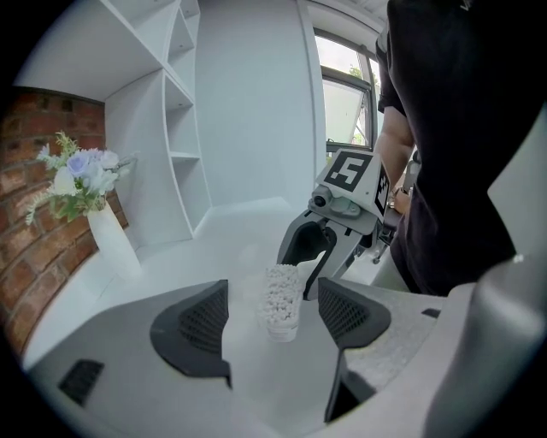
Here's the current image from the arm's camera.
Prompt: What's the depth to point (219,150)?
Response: Somewhere near 68.9 centimeters.

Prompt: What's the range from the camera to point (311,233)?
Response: Estimated at 19.9 centimeters.

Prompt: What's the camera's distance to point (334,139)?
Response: About 131.5 centimeters.

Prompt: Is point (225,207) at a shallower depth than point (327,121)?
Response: Yep

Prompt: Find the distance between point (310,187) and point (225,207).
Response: ~73.5 centimeters

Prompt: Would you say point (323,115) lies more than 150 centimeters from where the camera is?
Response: Nope

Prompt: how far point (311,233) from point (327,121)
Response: Best guess: 160.6 centimeters.

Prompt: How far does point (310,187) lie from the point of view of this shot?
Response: 105.5 centimeters.

